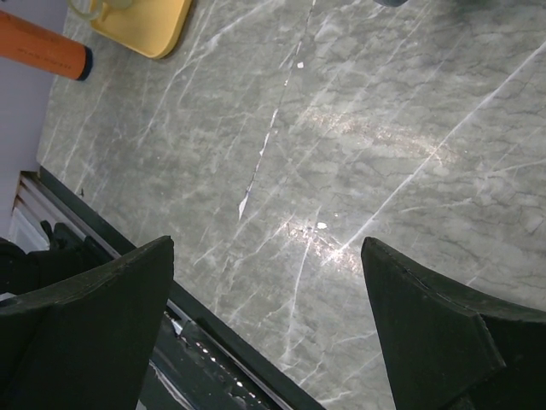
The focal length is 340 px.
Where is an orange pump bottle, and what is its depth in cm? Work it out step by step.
Pixel: (27, 43)
Endpoints: (37, 66), (48, 30)
Apparent size = sqrt((48 - 37)^2 + (66 - 30)^2) = 38 px
True size: about 5.4 cm
Depth = focal length * true size / apparent size = 340 * 5.4 / 38 = 48.3 cm
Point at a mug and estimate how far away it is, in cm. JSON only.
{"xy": [90, 16], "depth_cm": 49.7}
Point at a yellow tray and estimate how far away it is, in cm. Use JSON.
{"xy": [147, 27], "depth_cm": 42.6}
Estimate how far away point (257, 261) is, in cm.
31.3
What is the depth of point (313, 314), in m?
0.278
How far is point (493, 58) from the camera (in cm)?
21.3
